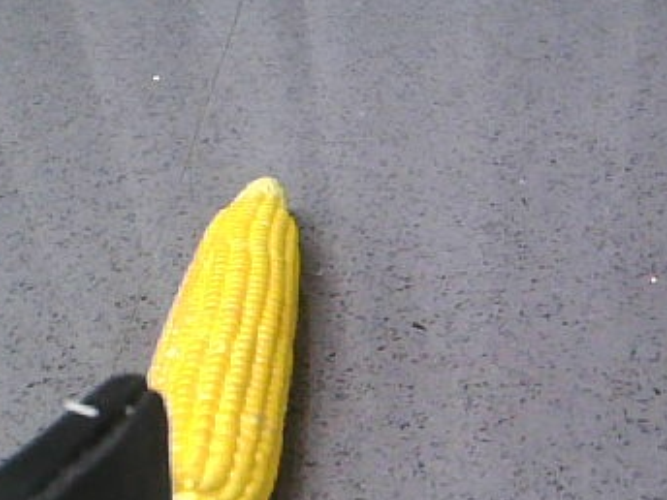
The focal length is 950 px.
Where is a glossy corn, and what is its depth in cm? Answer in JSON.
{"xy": [223, 363], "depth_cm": 32.8}
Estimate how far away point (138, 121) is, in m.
0.546
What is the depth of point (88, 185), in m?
0.496
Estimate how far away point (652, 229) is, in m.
0.450
